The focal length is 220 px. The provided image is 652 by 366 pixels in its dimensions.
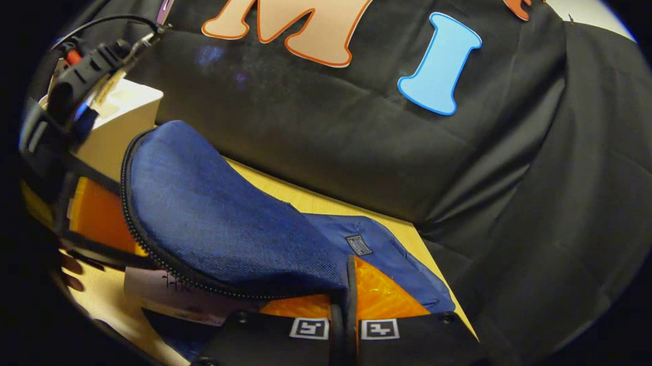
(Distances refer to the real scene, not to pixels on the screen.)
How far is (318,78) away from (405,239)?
0.496 metres

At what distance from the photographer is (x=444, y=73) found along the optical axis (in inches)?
16.23

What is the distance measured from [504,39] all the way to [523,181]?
539 millimetres

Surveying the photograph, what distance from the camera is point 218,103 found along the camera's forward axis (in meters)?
0.466

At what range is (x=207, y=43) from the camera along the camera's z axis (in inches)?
14.40

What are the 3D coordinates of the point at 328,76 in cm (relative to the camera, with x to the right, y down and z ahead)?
(0.0, -26.5, 43.0)

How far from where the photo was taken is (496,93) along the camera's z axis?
16.42 inches

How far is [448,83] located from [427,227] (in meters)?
0.488

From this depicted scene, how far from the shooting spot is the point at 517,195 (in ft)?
1.740

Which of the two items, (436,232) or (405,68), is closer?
(405,68)

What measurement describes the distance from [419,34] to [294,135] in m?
0.420

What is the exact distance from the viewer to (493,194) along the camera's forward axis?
1.802 ft

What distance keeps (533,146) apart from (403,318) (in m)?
0.782

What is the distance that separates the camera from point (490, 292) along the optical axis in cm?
50.8

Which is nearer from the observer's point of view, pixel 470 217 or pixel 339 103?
pixel 339 103

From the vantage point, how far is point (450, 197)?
569mm

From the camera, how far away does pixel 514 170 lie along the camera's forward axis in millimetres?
512

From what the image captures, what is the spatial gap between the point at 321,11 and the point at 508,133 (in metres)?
0.639

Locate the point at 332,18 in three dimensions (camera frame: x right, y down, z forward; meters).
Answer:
(0.003, -0.407, 0.352)

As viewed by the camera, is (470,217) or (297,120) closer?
(297,120)

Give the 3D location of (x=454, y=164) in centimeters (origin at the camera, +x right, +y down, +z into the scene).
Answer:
(34.7, -5.2, 52.0)
